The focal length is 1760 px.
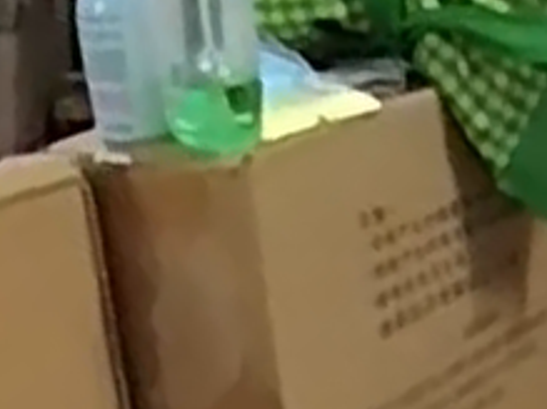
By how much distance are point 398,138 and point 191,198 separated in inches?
4.27

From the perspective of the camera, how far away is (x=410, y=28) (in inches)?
29.71

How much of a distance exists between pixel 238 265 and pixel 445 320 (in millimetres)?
138

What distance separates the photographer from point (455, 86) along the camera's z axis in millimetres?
736

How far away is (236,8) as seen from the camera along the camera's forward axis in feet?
2.233

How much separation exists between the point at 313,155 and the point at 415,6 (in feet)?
0.353

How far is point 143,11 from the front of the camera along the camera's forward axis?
686 mm

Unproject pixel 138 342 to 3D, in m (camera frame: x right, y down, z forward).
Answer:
(-0.052, 0.053, 0.682)

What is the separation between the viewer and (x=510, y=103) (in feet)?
2.415

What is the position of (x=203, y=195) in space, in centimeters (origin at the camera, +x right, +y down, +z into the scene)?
(-2.6, -0.3, 64.8)

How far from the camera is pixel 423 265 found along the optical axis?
2.414 ft

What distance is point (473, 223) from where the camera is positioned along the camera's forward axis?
0.771m

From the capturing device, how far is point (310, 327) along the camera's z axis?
672 millimetres

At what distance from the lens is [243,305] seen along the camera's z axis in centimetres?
65.3

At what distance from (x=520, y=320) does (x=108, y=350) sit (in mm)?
221

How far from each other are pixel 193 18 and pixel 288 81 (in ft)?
0.214

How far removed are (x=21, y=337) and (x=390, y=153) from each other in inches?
6.68

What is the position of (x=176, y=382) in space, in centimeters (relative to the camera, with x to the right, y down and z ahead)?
(-3.7, 6.9, 68.1)
